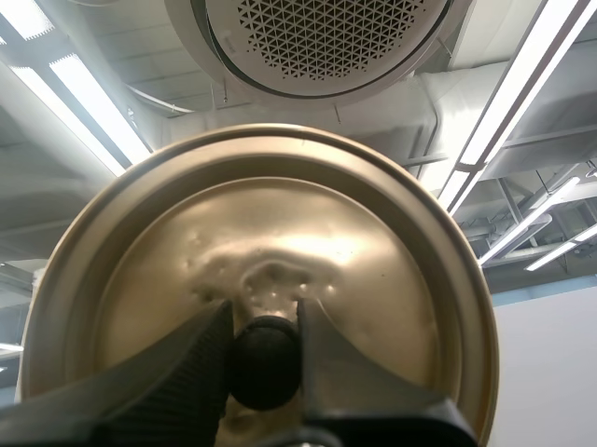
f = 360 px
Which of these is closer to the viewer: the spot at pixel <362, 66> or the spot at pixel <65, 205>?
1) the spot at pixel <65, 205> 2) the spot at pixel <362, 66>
2
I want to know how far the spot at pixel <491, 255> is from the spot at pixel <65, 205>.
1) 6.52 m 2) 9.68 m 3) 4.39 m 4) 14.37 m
3
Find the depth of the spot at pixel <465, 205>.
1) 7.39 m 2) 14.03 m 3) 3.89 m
3
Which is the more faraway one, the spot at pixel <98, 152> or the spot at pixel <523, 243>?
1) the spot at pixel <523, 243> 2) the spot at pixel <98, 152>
1
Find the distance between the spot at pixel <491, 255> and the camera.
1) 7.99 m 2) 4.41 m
2
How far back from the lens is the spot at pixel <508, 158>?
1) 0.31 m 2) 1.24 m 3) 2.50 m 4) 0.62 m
3
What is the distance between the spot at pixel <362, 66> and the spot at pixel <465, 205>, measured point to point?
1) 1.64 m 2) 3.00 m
2
